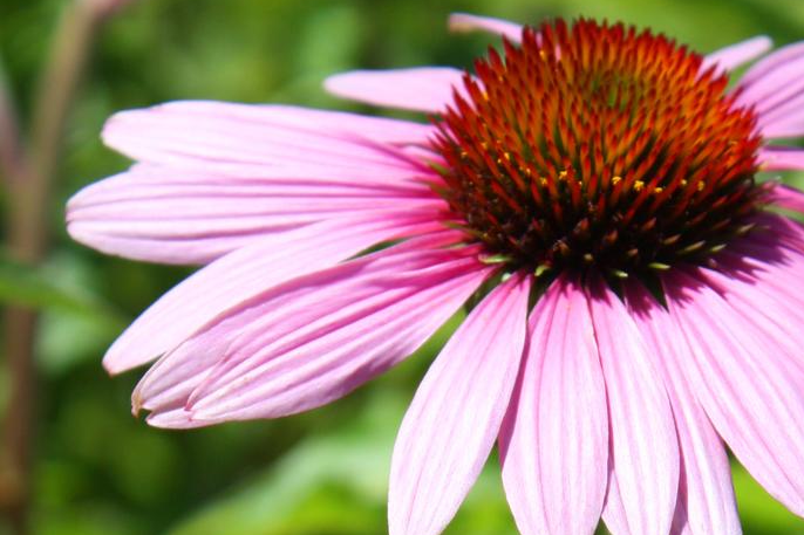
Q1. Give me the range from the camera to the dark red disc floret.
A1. That's 9.1 inches.

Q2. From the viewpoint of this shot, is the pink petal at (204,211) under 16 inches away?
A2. Yes.

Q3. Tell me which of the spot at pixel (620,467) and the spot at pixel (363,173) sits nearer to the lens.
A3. The spot at pixel (620,467) is in front.

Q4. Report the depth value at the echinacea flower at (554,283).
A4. 8.7 inches.

